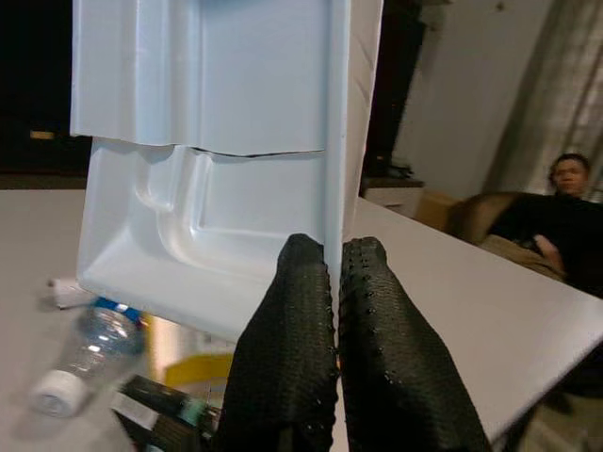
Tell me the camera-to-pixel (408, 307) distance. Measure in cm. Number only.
6.8

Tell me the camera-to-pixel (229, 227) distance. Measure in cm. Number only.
15.8

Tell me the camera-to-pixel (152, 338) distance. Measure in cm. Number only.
29.2

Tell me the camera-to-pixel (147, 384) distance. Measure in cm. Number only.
25.2

